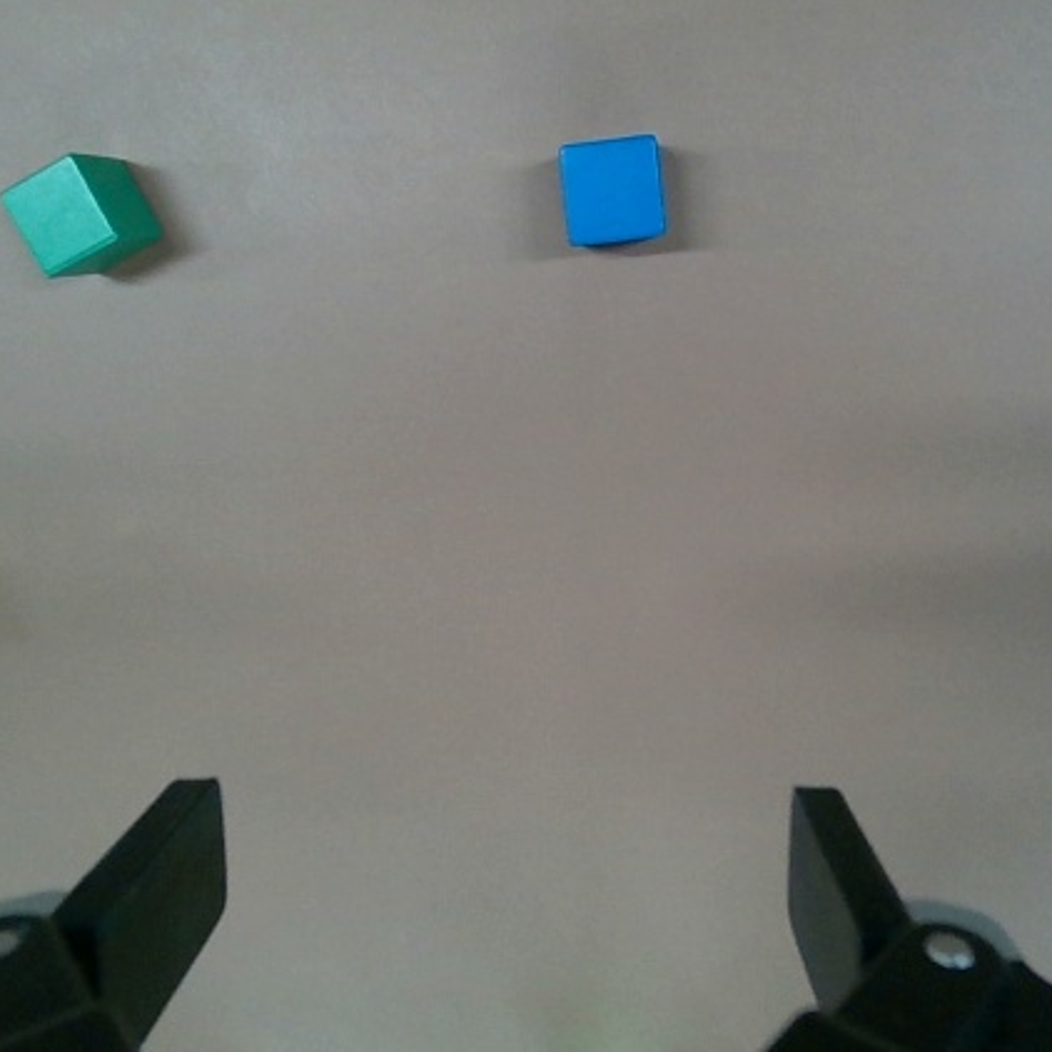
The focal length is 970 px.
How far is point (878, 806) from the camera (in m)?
0.596
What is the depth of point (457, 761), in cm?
61.2
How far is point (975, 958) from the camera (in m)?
0.102
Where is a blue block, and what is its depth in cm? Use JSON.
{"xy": [612, 178], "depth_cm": 48.0}
